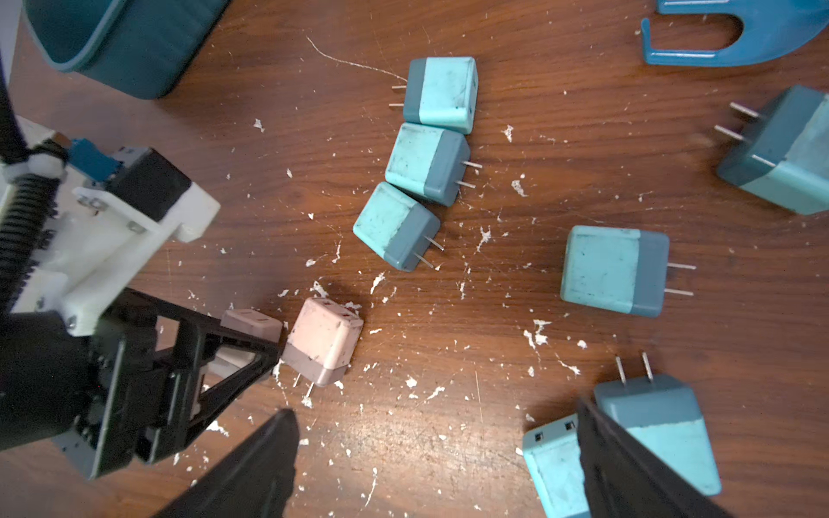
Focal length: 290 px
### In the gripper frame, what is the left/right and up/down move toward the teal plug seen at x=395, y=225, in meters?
left: 0.020 m, up: 0.022 m

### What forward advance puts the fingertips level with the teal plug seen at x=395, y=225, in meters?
0.118 m

